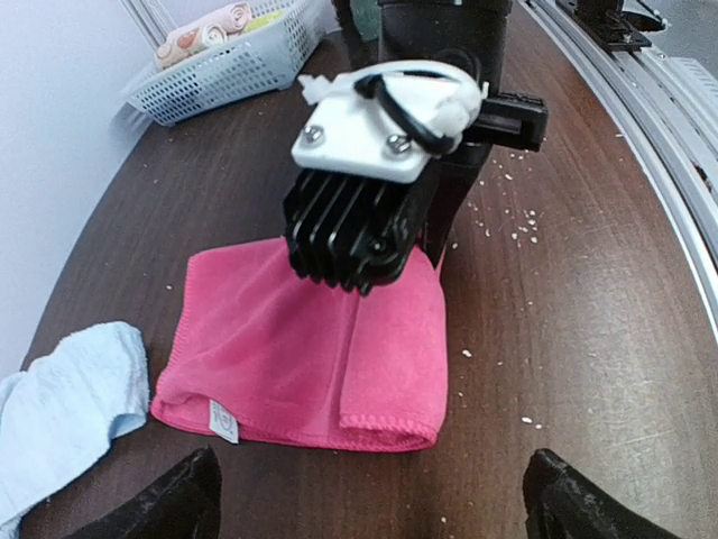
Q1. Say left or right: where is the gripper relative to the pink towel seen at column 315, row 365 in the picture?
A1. right

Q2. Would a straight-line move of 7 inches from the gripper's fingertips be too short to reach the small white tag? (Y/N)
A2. N

